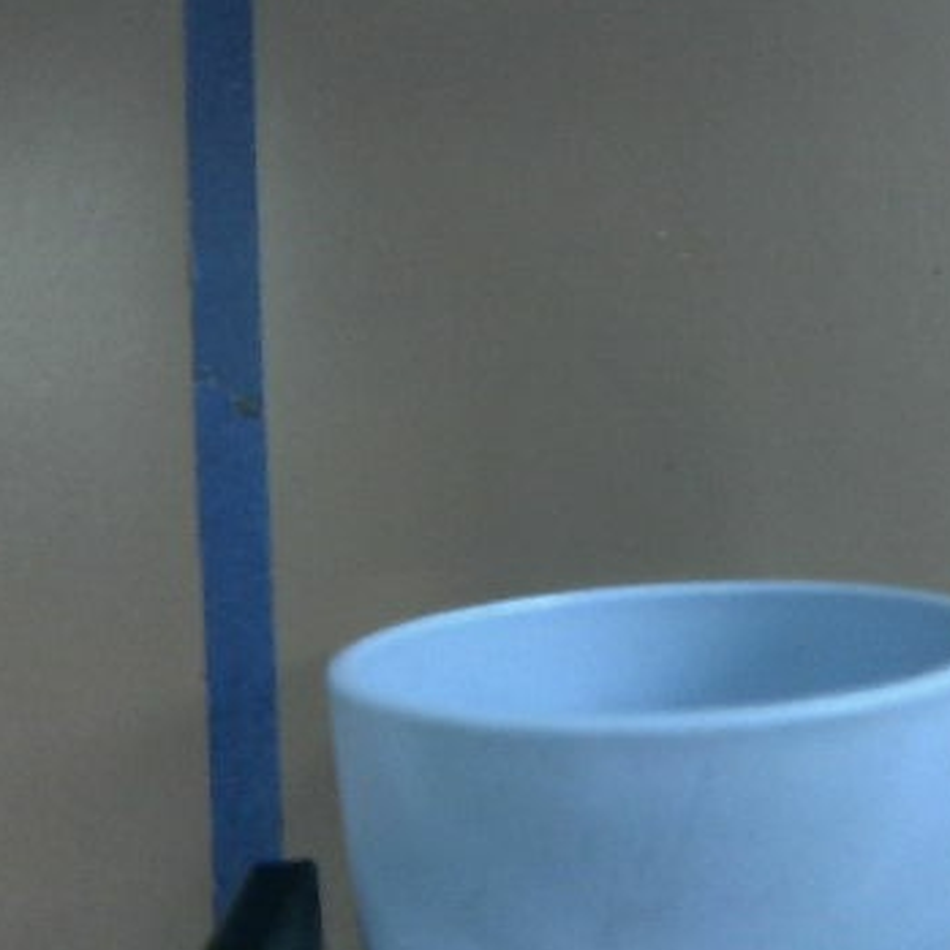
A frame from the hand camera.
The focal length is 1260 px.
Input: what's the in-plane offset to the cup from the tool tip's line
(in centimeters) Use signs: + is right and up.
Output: -0.3, 1.8
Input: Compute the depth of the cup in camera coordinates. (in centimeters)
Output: 13.4
